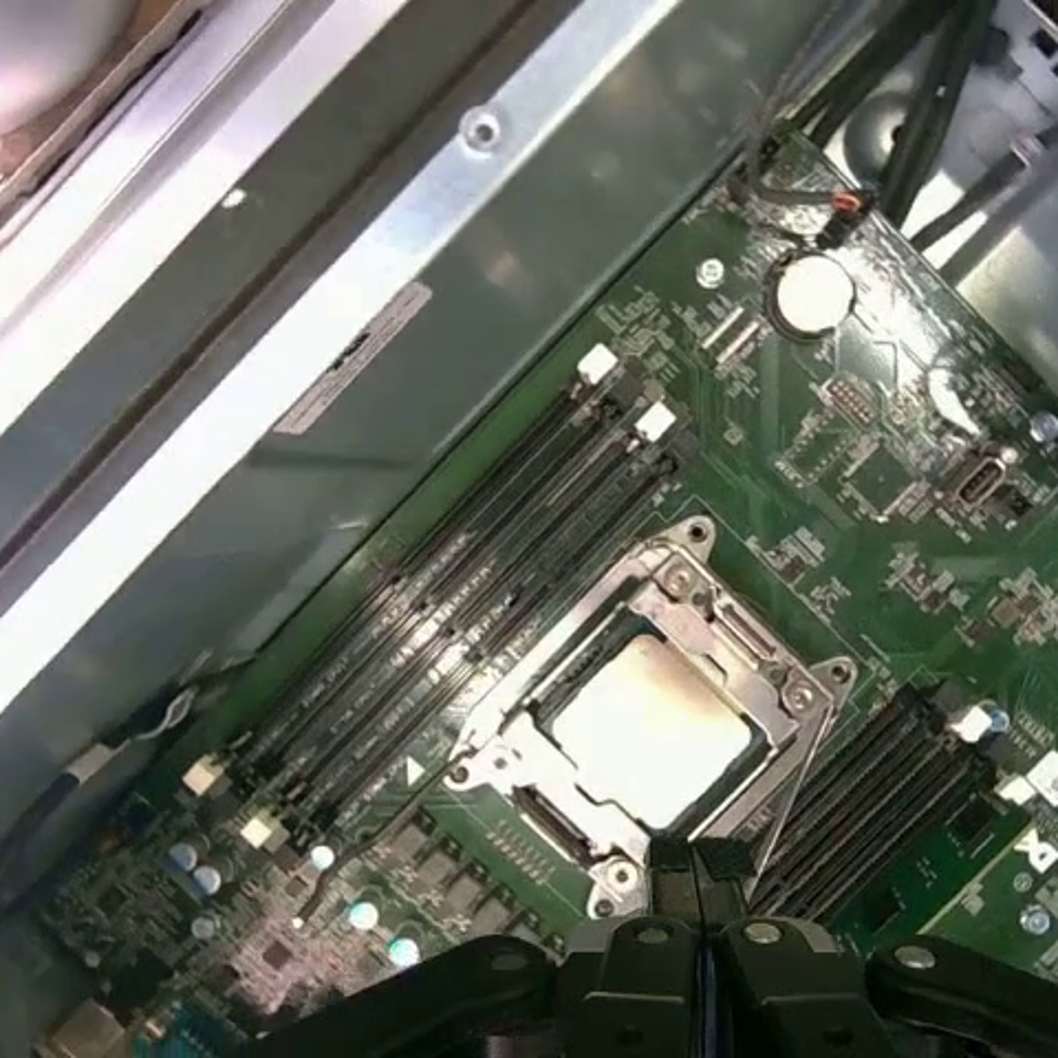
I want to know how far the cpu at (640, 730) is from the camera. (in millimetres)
237
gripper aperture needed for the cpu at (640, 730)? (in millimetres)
44
